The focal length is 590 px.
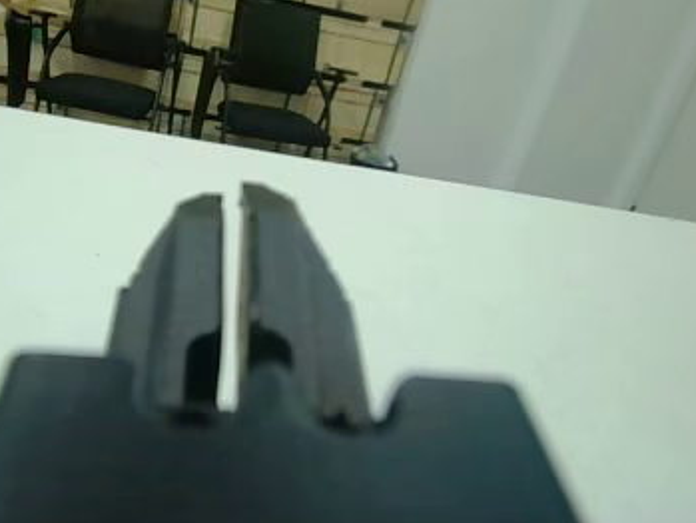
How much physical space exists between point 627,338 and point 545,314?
54mm

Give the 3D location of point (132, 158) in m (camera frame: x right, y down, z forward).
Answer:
(-0.195, -0.095, 0.512)

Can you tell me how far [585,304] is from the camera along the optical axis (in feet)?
1.559

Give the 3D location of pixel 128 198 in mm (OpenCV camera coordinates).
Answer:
(-164, -48, 424)

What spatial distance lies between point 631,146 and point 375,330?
8.494 ft

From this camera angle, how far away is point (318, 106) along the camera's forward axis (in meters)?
2.493

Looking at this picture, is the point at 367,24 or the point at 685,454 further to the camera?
the point at 367,24

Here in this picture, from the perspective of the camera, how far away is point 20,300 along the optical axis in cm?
26.8

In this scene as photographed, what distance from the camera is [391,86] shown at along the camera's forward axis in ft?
8.287

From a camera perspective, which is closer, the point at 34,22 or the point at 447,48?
the point at 34,22

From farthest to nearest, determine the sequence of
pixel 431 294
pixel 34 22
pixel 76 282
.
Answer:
pixel 34 22 > pixel 431 294 > pixel 76 282

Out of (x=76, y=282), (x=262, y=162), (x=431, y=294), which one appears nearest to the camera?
(x=76, y=282)

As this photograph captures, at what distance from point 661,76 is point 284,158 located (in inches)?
92.45

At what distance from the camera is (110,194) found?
419 millimetres

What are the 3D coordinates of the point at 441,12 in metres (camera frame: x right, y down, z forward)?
(0.347, -0.948, 2.360)

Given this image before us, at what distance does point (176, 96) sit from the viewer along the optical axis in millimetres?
2383

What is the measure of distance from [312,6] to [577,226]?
6.384 feet

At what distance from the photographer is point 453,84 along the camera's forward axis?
2.473 m

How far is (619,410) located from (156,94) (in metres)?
2.224

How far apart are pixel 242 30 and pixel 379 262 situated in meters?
1.991

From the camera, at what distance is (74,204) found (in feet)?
1.266

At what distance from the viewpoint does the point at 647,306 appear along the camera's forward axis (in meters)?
0.512

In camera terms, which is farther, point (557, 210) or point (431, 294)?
point (557, 210)
